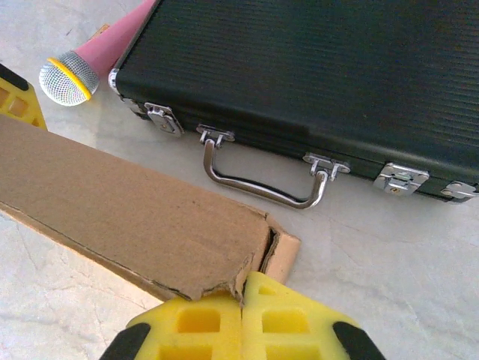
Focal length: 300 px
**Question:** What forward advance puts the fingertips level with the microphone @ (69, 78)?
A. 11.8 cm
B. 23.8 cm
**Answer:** B

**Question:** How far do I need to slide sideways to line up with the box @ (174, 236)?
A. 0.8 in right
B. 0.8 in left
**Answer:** B

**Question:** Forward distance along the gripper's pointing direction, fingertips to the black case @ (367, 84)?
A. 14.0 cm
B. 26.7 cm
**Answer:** A

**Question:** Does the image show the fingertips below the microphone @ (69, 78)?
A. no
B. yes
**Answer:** B

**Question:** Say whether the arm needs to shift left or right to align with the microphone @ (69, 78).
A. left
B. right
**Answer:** A

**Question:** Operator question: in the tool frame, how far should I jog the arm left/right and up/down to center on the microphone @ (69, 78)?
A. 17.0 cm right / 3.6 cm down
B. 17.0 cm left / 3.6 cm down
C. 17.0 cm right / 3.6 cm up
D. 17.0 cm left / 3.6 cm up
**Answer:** D

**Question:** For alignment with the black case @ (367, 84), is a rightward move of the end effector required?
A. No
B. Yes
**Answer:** B

